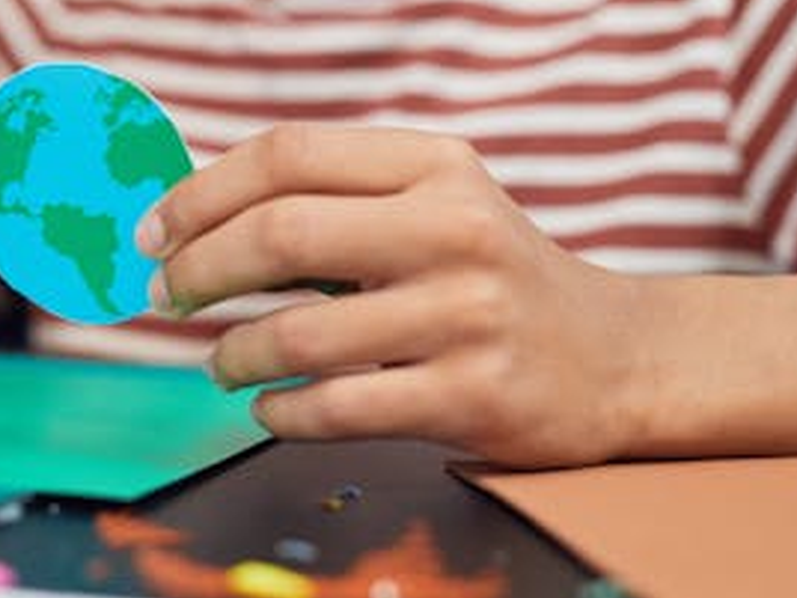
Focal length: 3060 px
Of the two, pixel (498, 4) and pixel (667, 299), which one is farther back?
Looks like pixel (498, 4).

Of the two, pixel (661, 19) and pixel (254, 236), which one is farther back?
Looks like pixel (661, 19).

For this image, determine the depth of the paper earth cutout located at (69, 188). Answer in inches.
The paper earth cutout located at (69, 188) sits about 31.0 inches away.

